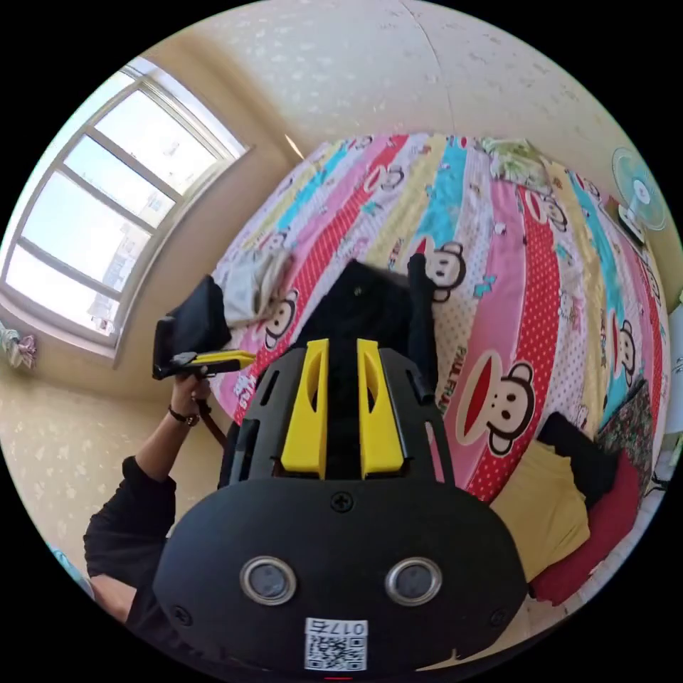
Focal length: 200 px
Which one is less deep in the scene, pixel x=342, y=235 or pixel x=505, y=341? When pixel x=342, y=235 and pixel x=505, y=341 are compared by distance to the camera, the closer is pixel x=505, y=341.
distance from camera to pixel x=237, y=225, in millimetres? Pixel x=237, y=225 has a depth from the camera of 1159 mm.
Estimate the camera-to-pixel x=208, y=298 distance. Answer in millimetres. Pixel x=208, y=298 appears at a camera distance of 674 mm.
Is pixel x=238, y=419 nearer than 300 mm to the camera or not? no
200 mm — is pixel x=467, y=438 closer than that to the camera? no
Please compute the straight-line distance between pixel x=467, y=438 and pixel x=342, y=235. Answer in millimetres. Measured in 3D, the distance from pixel x=467, y=438 to pixel x=342, y=235 is 673 mm.
